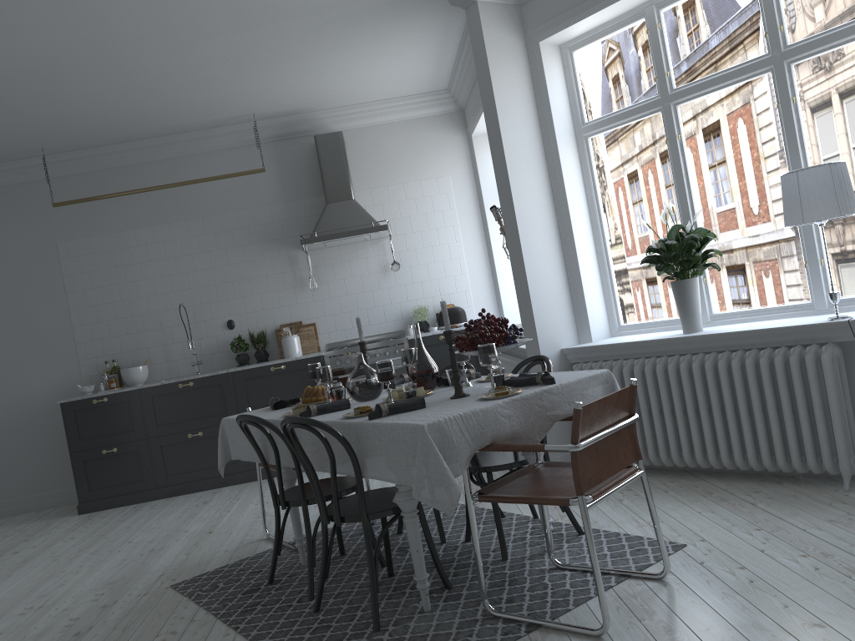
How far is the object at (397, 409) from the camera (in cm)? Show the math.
Edge pixels: (368, 414), (425, 401)
Actual span ≈ 24.4 cm
Span in the image = √((425 - 368)² + (414 - 401)²) = 58 px
Focal length ≈ 740 px
Distance = focal length × actual span / span in the image = 740 × 24.4 / 58 = 311.3 cm
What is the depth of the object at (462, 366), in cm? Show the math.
Edge pixels: (462, 352), (465, 386)
Actual span ≈ 16.7 cm
Span in the image = √((465 - 462)² + (386 - 352)²) = 34 px
Distance = focal length × actual span / span in the image = 740 × 16.7 / 34 = 363.5 cm
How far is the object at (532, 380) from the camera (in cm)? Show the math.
Edge pixels: (504, 382), (554, 378)
Actual span ≈ 22.0 cm
Span in the image = √((554 - 504)² + (382 - 378)²) = 50 px
Distance = focal length × actual span / span in the image = 740 × 22.0 / 50 = 325.6 cm
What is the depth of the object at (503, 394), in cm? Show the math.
Edge pixels: (480, 398), (522, 389)
Actual span ≈ 17.8 cm
Span in the image = √((522 - 480)² + (398 - 389)²) = 43 px
Distance = focal length × actual span / span in the image = 740 × 17.8 / 43 = 306.3 cm
